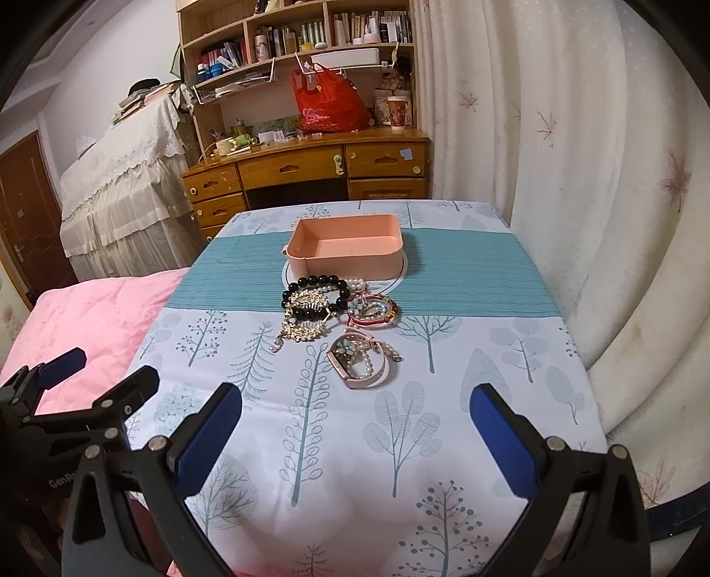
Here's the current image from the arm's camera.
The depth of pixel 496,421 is 8.4 cm.
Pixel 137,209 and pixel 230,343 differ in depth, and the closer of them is pixel 230,343.
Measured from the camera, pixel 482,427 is 9.5 cm away.
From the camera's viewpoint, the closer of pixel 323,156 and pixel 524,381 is pixel 524,381.
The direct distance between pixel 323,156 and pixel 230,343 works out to 96.4 cm.
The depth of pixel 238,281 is 44.1 cm.
